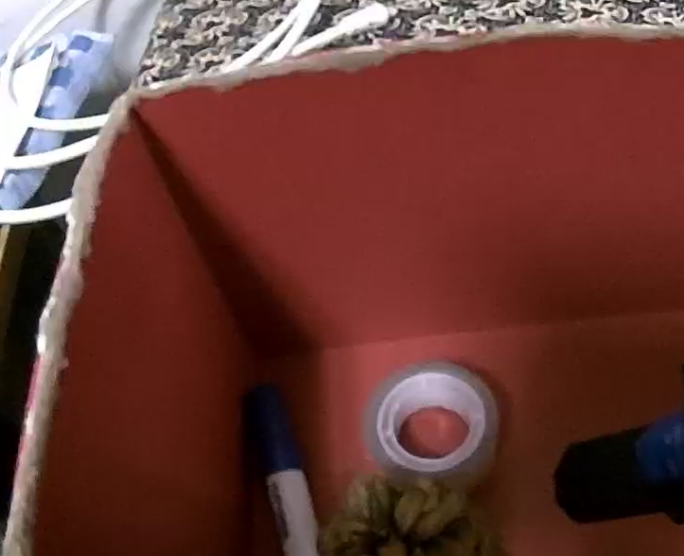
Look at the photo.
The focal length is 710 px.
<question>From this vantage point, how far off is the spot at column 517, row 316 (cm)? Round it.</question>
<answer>25</answer>
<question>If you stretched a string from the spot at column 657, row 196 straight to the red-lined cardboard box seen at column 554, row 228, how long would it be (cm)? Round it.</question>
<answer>3</answer>
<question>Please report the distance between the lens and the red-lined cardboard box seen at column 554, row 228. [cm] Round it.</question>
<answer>21</answer>
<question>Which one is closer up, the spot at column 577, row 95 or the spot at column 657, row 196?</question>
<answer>spot at column 577, row 95</answer>
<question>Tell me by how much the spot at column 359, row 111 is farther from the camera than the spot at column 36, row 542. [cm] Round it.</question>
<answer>7</answer>
